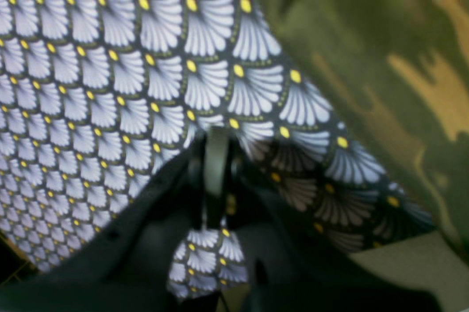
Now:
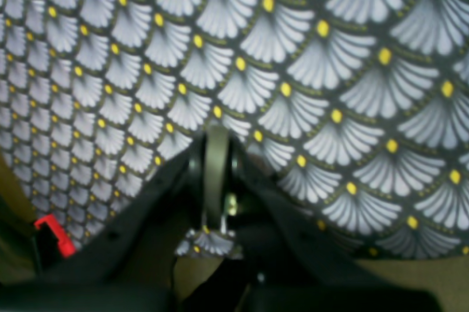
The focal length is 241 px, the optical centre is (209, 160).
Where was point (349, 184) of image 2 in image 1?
[223, 231]
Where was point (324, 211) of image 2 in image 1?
[220, 251]
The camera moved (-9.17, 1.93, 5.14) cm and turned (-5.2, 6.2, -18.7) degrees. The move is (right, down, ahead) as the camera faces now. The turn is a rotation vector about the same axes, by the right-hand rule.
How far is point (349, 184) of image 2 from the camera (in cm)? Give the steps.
Same point in image 1: (223, 231)
Lens distortion: small
Corrected for the turn = (223, 231) rotated by (5.2, -6.2, 18.7) degrees = (178, 205)
Shift in x = 178 - 349 = -171 px
Pixels from centre = 178 - 209 = -31 px
Depth = (focal length · move right - pixels from centre · move ahead) / shift = (241 · (-9.17) - (-31) · 5.14) / (-171) = (-2209.97 - (-159.34)) / (-171) = -2050.63 / (-171) = 12.0 cm
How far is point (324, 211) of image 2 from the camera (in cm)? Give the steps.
Same point in image 1: (220, 251)
Lens distortion: small
Corrected for the turn = (220, 251) rotated by (5.2, -6.2, 18.7) degrees = (169, 222)
Shift in x = 169 - 324 = -155 px
Pixels from centre = 169 - 209 = -40 px
Depth = (focal length · move right - pixels from centre · move ahead) / shift = (241 · (-9.17) - (-40) · 5.14) / (-155) = (-2209.97 - (-205.6)) / (-155) = -2004.37 / (-155) = 12.9 cm
